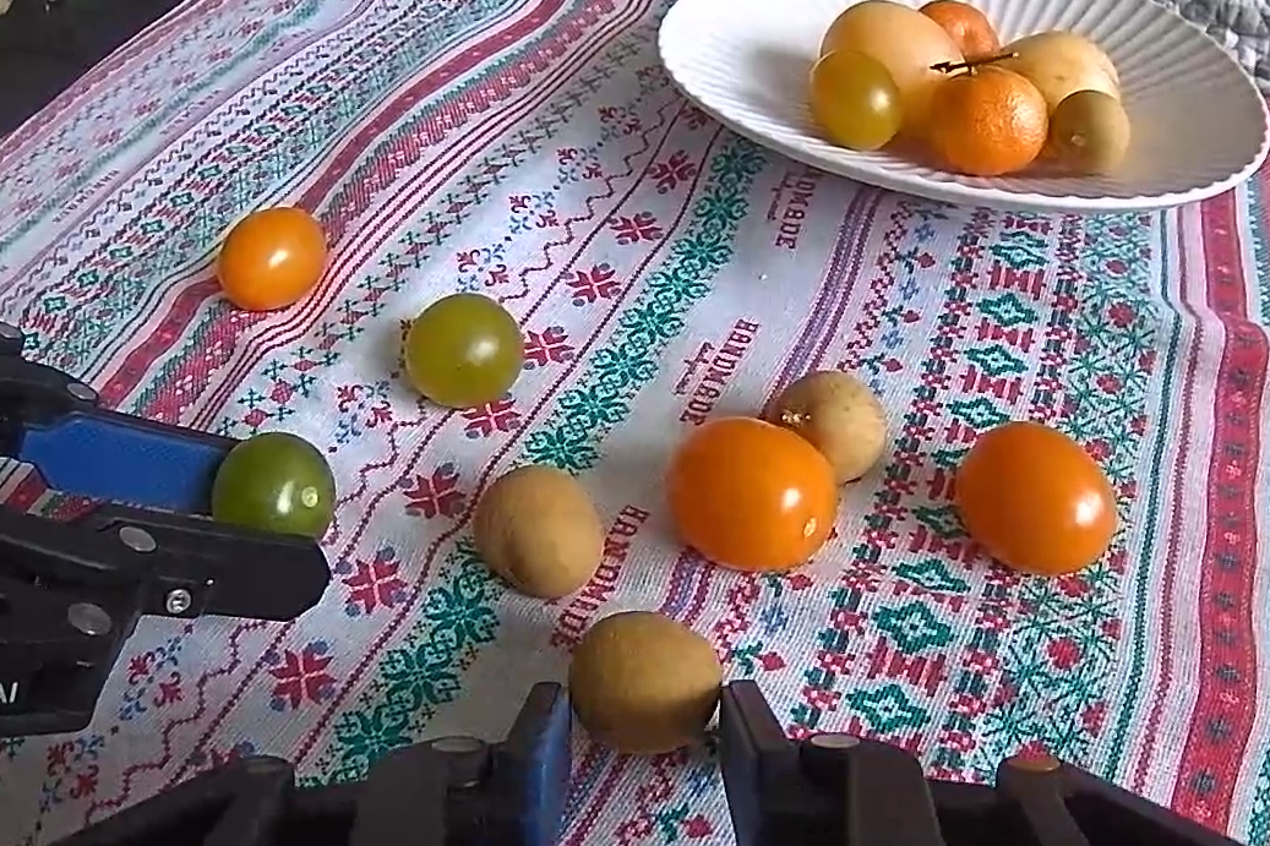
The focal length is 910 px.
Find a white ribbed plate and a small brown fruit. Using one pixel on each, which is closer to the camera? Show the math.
White ribbed plate: pixel (742, 39), depth ≈ 29.7 cm
Small brown fruit: pixel (647, 680), depth ≈ 13.9 cm
Depths: 13.9 < 29.7
Closer: small brown fruit
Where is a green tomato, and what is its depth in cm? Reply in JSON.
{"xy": [272, 486], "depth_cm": 17.0}
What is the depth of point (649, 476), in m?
0.208
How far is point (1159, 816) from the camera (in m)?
0.074
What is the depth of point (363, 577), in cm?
19.9
